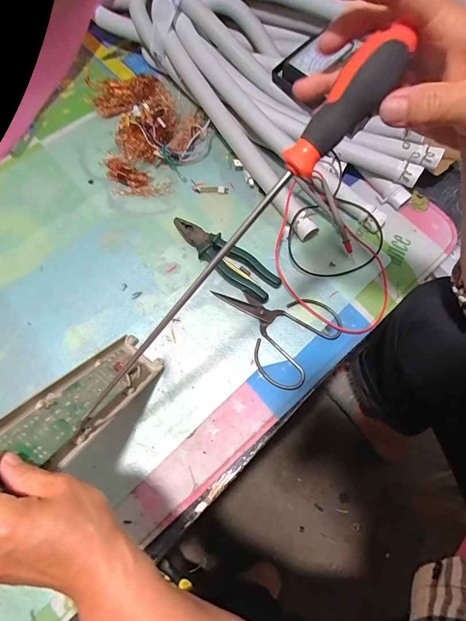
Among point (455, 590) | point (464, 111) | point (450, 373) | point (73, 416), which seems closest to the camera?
point (464, 111)

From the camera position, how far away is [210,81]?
1.918ft

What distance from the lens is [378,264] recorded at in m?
0.550

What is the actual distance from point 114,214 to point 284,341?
357 millimetres

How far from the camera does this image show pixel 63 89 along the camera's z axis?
0.663 meters

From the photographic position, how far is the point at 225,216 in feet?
1.894

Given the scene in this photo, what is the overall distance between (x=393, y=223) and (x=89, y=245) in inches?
20.25

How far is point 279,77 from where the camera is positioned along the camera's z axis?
0.572 m

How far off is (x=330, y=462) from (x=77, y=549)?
61.2 centimetres

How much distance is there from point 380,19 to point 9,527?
391 millimetres

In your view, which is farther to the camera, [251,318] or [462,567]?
[251,318]

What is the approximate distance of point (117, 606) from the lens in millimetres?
227

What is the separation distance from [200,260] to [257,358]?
7.18 inches

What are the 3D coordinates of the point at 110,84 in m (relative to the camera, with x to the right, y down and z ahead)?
(-0.222, -0.409, 0.610)

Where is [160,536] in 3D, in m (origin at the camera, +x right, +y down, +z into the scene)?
(-0.091, 0.287, 0.426)

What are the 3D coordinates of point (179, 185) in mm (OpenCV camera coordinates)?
(-93, -221, 593)

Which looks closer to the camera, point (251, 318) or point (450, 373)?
point (450, 373)

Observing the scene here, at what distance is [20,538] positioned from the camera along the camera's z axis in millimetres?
219

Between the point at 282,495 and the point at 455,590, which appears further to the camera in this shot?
the point at 282,495

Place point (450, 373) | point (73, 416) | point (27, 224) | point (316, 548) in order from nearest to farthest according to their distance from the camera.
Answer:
point (73, 416) → point (450, 373) → point (27, 224) → point (316, 548)

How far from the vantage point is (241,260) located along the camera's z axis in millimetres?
539

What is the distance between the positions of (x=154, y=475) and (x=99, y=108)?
0.639m

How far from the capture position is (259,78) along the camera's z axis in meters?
0.603
